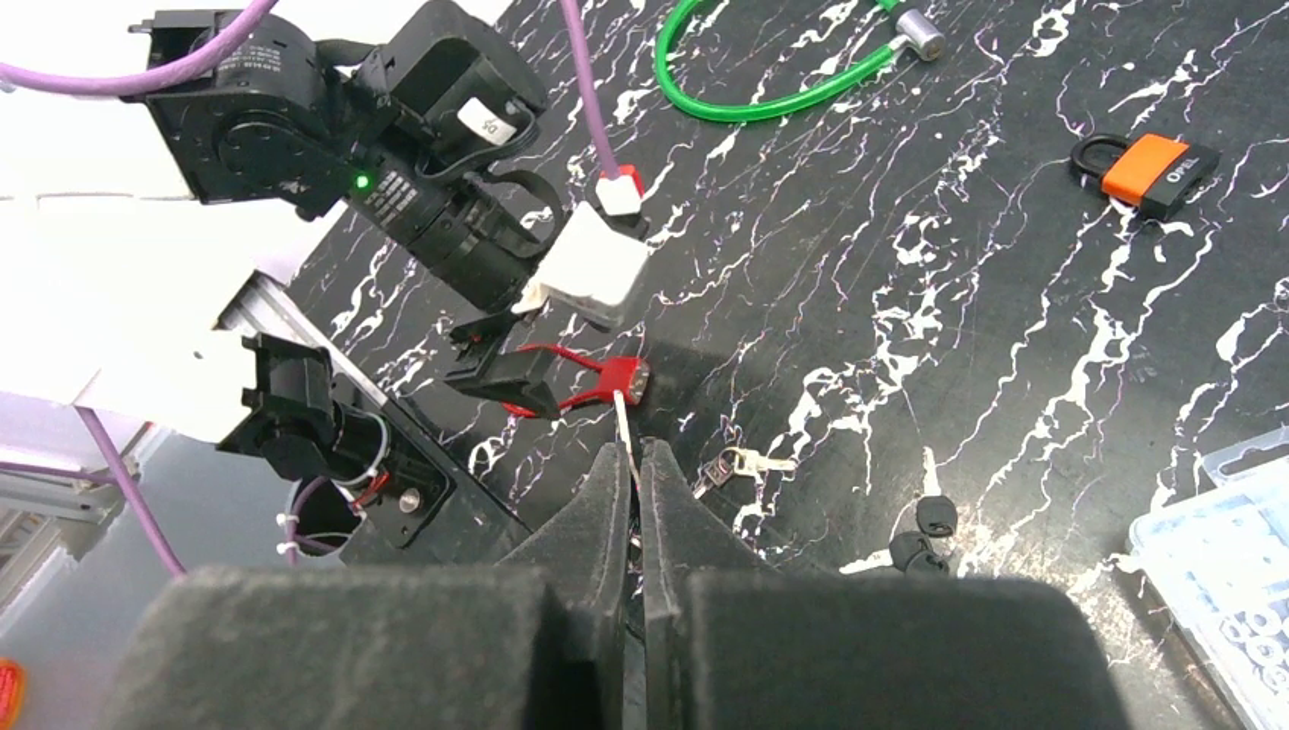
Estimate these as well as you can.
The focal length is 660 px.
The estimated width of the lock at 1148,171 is 46 millimeters.
